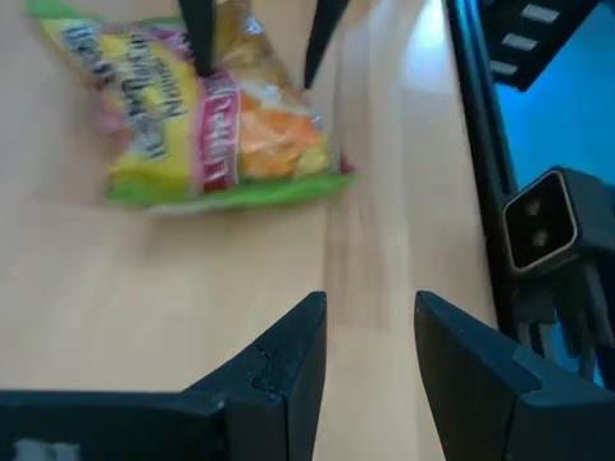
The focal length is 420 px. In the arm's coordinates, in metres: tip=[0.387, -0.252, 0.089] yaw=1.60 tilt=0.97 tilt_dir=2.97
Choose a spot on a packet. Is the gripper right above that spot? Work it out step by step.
Packet: at (219, 142)
Spot straight below the gripper: (293, 393)
Error right in the image ≈ -0.049 m
Error up in the image ≈ 0.092 m
Image right, in the arm's axes = (cos(yaw), sin(yaw)) = (cos(1.60), sin(1.60)) = (-0.029, 1.000)
Image up, in the arm's axes = (-sin(yaw), cos(yaw)) = (-1.000, -0.029)
Move = error right × image right + error up × image up = -0.049 × (-0.029, 1.000) + 0.092 × (-1.000, -0.029) = (-0.091, -0.052) m
New position = tip + move = (0.387, -0.252) + (-0.091, -0.052) = (0.296, -0.304) m
Length of the move = √((-0.091)² + (-0.052)²) = 0.105 m
Lined up (within 0.02 m)? 0.105 ≥ 0.02, so no
